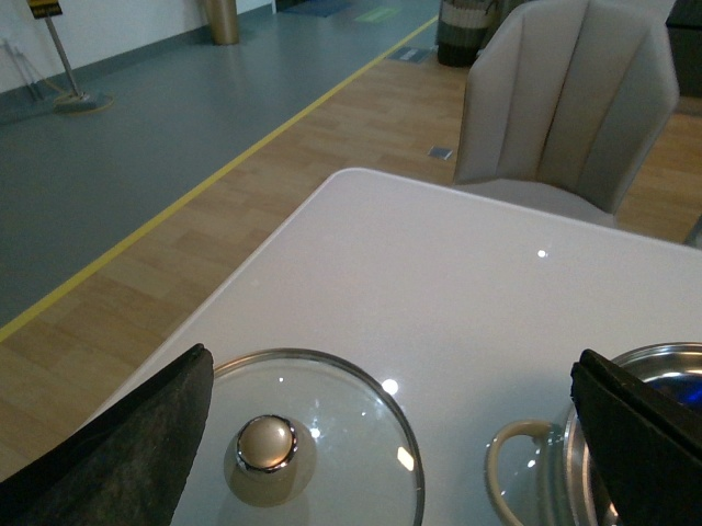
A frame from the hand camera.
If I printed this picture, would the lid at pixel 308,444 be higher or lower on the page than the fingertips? Lower.
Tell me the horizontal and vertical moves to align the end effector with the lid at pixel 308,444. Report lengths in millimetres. Left 39mm, then down 205mm.
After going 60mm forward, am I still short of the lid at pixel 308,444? Yes.
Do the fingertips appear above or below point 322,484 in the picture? Above.
